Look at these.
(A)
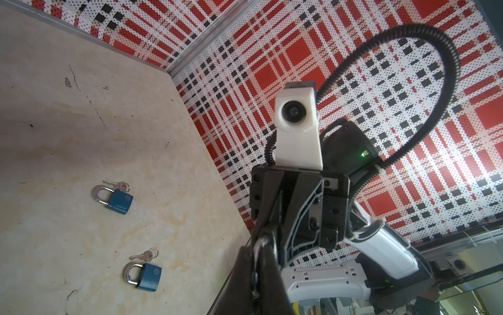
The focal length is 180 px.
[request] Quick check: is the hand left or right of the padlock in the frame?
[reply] right
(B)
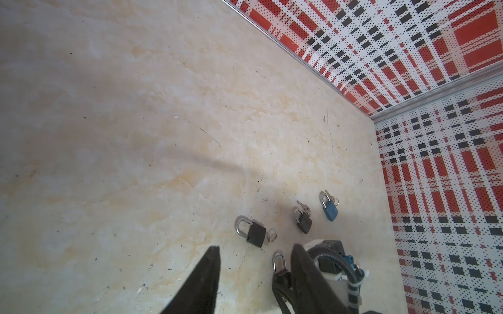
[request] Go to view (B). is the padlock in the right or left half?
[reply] right
